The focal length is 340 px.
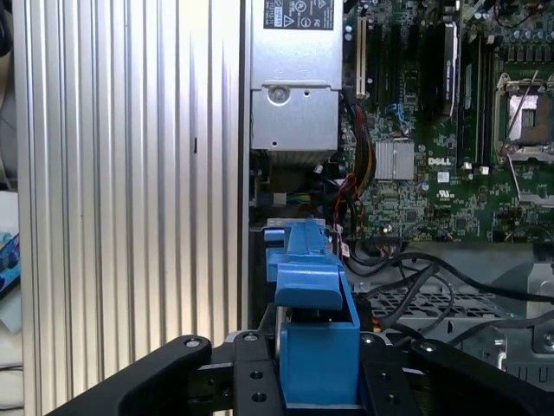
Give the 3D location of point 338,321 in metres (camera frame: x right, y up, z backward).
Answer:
(0.019, -0.034, -0.107)

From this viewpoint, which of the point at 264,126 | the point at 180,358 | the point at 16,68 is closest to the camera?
the point at 180,358

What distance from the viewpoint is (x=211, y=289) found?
42.2cm

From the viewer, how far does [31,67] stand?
41.2 centimetres

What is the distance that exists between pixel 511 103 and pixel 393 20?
0.164 meters

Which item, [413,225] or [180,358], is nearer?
[180,358]

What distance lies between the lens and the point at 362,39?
375 mm

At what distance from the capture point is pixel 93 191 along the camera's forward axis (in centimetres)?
41.4

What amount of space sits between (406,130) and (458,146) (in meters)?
0.062

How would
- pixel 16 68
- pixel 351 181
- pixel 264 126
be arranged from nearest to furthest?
pixel 264 126 < pixel 351 181 < pixel 16 68

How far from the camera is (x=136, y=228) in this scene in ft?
1.367

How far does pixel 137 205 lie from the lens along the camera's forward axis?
0.416m

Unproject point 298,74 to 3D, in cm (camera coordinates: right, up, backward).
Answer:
(1.6, 9.9, -24.6)

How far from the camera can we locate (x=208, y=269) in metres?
0.421

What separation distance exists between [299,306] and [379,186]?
31.8 cm

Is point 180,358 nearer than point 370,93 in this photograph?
Yes

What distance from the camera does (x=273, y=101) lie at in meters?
0.249

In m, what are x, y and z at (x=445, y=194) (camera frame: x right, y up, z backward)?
(0.195, 0.021, -0.393)

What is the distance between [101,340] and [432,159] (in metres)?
0.455

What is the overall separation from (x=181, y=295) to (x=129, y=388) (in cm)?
35.4

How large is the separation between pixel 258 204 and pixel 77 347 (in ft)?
1.056

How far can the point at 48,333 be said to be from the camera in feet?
1.375

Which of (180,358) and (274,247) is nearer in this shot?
(180,358)
